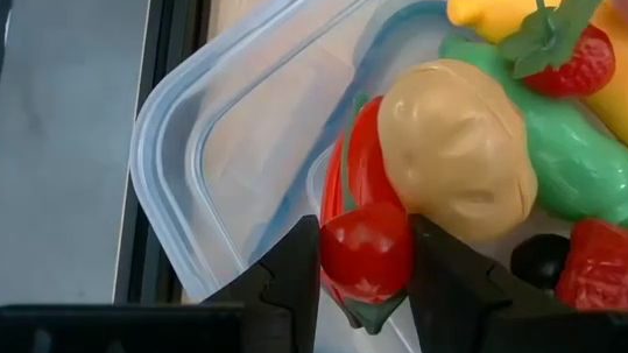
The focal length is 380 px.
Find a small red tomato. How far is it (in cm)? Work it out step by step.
Position in the image: (366, 237)
Edge pixels: (362, 207), (371, 302)
Size in the image = sqrt((371 - 362)**2 + (302 - 207)**2) = 95 px
Real size ~ 2.3 cm
Distance from the camera = focal length * real size / size in the image = 380 * 2.3 / 95 = 9.2 cm
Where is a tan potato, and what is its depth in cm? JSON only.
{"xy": [451, 129], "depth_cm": 9.4}
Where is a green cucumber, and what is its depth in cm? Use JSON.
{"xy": [599, 181], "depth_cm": 10.7}
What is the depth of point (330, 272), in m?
0.092
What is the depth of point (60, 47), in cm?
104.8
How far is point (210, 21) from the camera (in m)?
0.184
